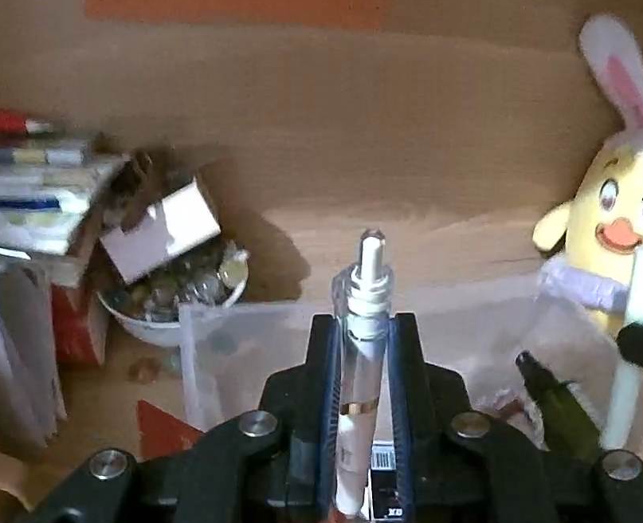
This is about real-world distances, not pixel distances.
Measured point to point, pixel (107, 291) and pixel (61, 60) are 159 mm apart.
Measured point to point, pixel (530, 216) and pixel (508, 462) are 414 mm apart.
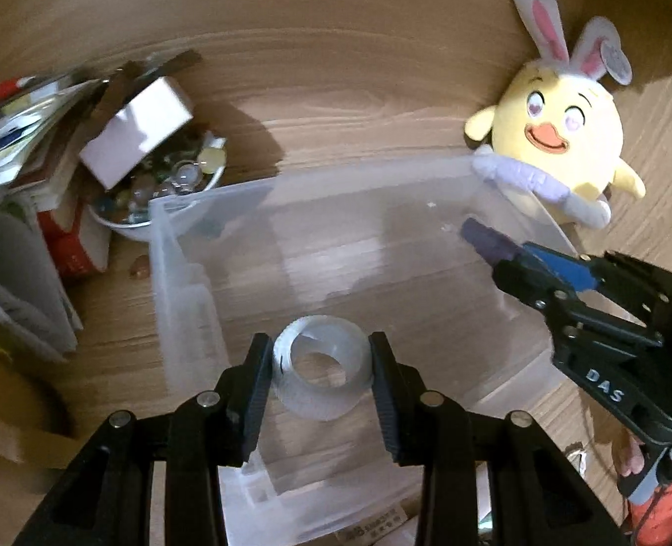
Measured point to point, pixel (195, 133) and pixel (233, 462) are 214 mm apart.
Measured point to point, pixel (175, 99) and pixel (125, 322) are 149 mm apart.
